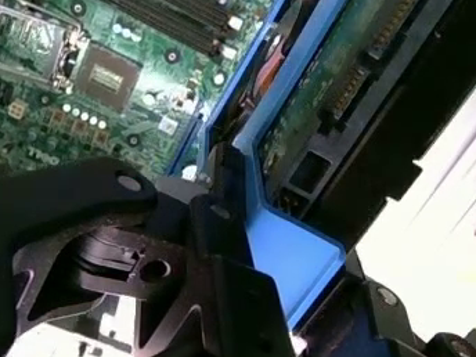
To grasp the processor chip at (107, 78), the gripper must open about 1.6in.
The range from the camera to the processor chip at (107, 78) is 16.5in.
